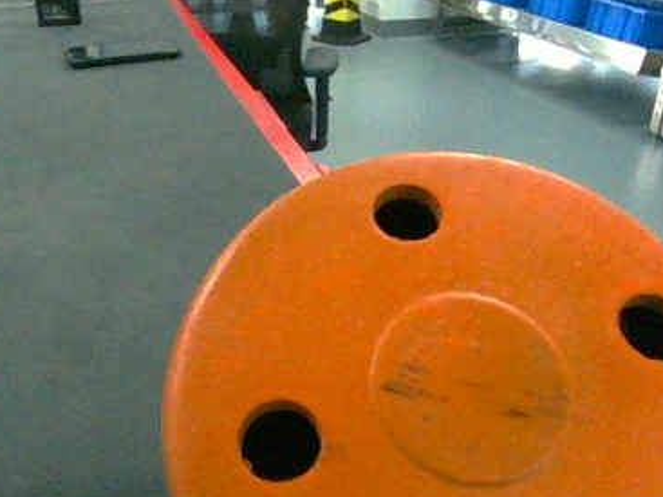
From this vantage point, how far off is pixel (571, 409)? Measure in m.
0.077
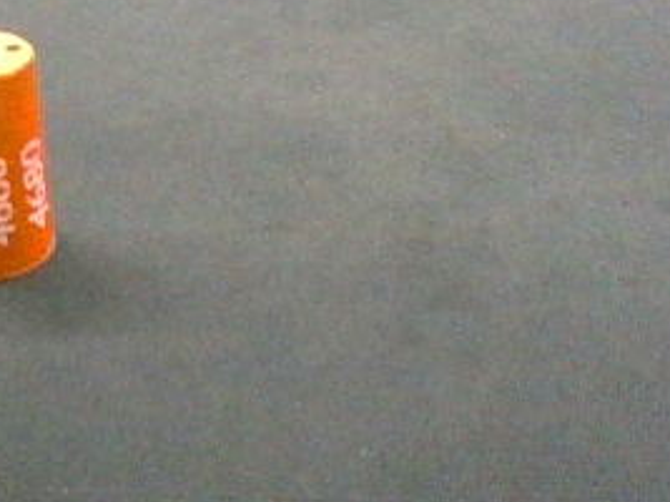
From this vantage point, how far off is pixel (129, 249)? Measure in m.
0.385
